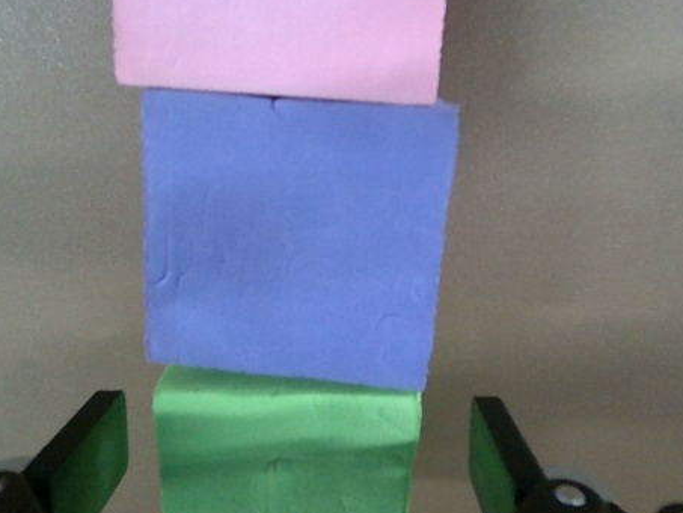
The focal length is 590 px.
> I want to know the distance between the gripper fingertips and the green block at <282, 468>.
Approximately 35 mm.
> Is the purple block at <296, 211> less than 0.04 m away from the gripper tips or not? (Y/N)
N.
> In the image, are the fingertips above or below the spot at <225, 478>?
Above.
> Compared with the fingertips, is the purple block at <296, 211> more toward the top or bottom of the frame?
Top.
